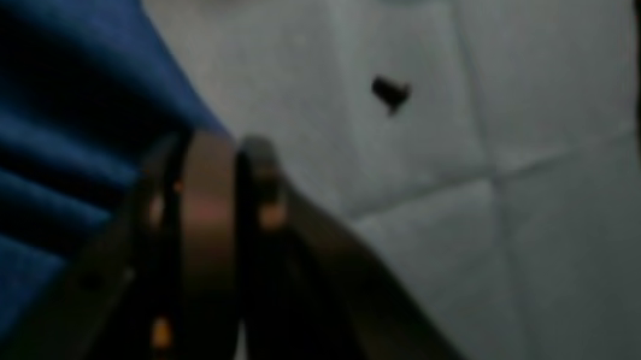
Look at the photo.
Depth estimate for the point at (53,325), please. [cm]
6.9 centimeters
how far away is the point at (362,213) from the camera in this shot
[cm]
25.6 centimeters
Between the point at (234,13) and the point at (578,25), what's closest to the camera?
The point at (234,13)
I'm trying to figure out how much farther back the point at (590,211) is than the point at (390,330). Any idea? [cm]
25.2 centimeters
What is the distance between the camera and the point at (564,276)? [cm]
31.2 centimeters
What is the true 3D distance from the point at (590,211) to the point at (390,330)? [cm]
27.7 centimeters
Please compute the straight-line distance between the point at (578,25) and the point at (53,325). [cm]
31.4 centimeters
